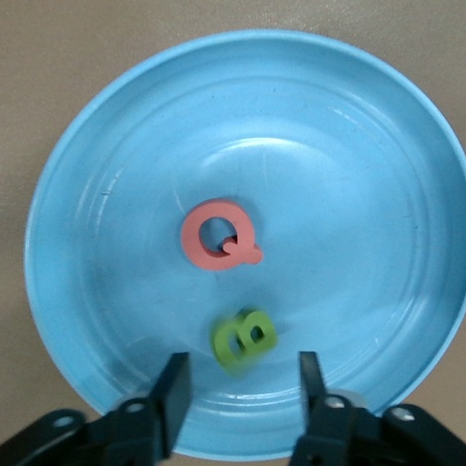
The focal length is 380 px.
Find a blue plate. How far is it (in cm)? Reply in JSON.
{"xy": [373, 193], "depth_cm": 17.8}
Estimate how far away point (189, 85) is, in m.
0.147
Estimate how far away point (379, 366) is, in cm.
19.8
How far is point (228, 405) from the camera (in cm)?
19.5
